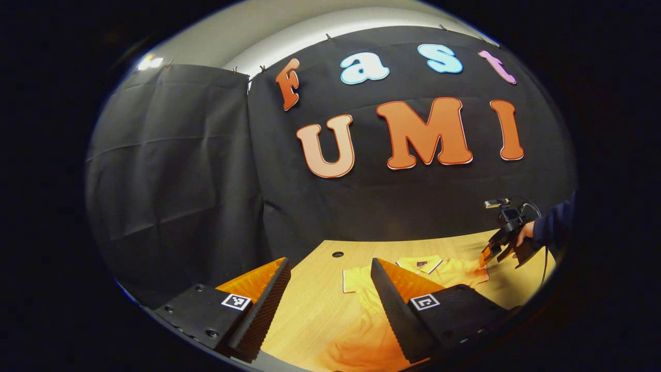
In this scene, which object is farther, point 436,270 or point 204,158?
point 204,158

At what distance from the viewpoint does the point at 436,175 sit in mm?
598

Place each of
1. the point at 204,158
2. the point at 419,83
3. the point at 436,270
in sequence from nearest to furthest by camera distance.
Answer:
the point at 436,270 < the point at 419,83 < the point at 204,158

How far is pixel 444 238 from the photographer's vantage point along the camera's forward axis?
2.084 ft

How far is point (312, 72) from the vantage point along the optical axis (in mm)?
705

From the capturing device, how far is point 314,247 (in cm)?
93.7

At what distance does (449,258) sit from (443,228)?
0.196 meters

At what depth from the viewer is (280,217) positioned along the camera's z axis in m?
0.921

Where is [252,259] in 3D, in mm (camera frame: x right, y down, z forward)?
(-433, 446, 782)

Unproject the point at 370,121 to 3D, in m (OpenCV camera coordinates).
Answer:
(0.180, -0.345, 0.660)

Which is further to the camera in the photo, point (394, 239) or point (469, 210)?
point (394, 239)

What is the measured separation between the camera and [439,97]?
0.473 meters

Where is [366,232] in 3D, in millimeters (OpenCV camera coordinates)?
(186, 248, 802)

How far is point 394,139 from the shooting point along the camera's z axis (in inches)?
24.77

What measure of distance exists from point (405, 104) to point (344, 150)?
370 mm

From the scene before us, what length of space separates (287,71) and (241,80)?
0.356 metres

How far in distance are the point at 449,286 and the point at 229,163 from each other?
1.114 meters

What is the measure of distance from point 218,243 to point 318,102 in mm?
958

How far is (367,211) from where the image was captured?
0.774m

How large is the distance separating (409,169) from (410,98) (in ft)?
1.165

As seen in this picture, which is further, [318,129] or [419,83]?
[318,129]

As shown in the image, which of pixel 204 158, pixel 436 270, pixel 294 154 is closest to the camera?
pixel 436 270

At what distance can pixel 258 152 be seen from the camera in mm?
880
